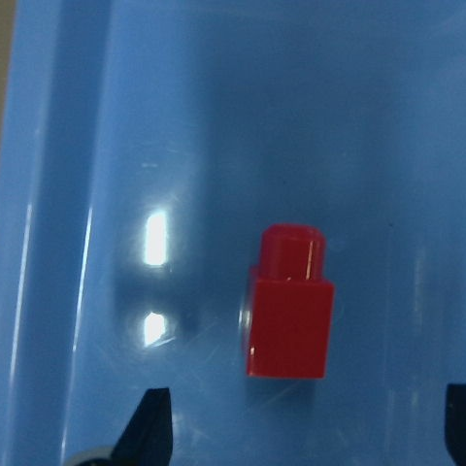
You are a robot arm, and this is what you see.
Could you estimate how far the blue tray located at (x=424, y=146) is from the fingertips of the gripper?
About 4.7 inches
